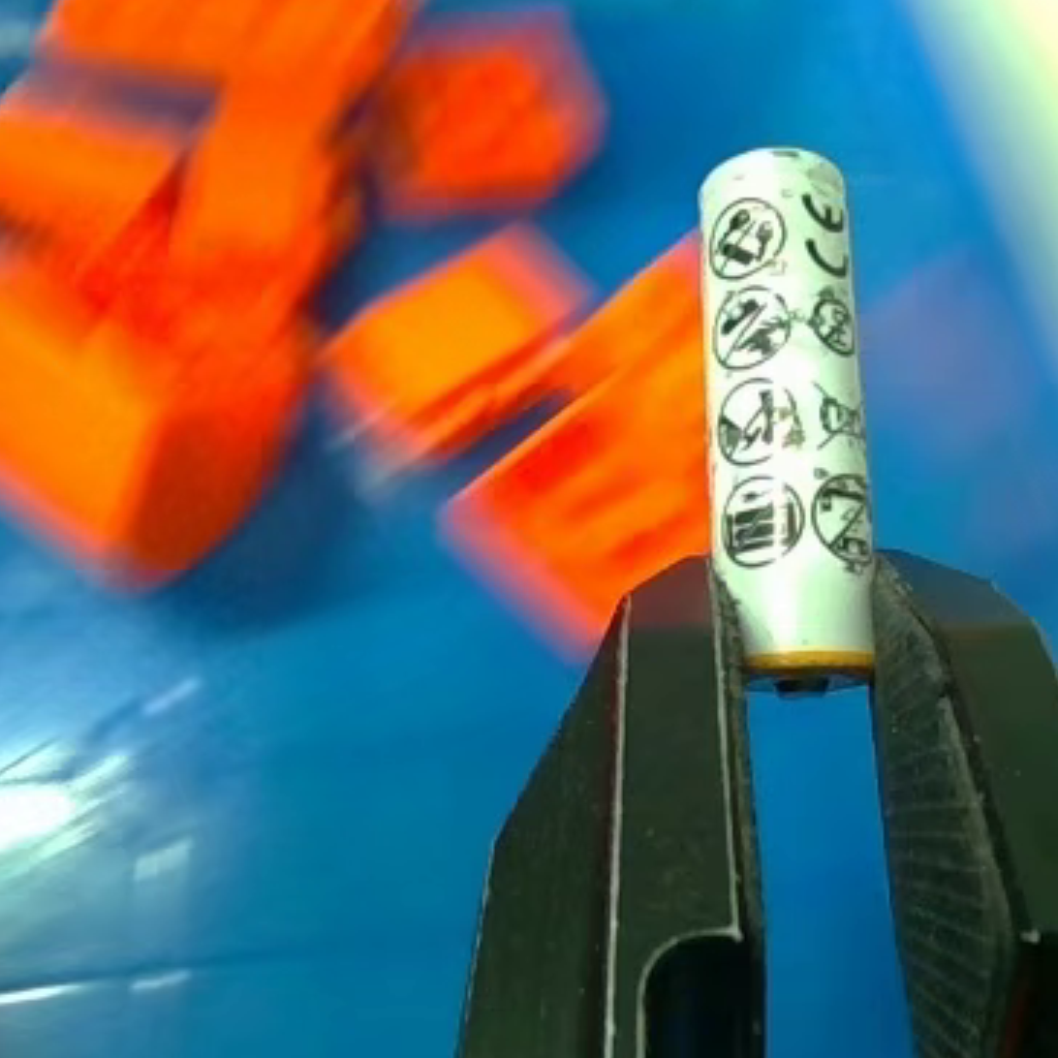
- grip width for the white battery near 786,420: 1.4 cm
